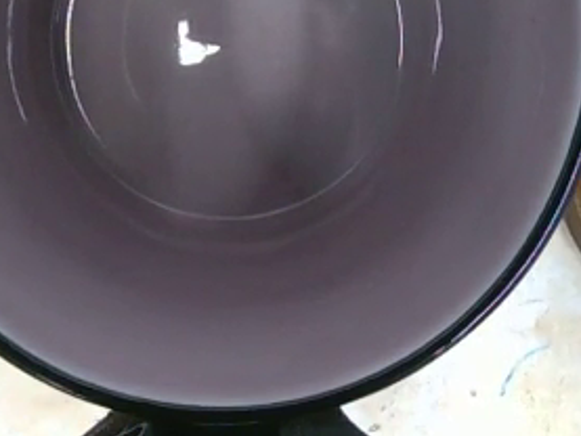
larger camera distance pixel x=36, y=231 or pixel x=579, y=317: pixel x=579, y=317
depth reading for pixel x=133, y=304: 11.0 centimeters
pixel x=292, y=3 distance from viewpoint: 12.8 centimeters
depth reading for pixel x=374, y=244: 11.5 centimeters
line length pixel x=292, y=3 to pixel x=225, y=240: 3.8 centimeters
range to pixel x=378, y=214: 11.9 centimeters
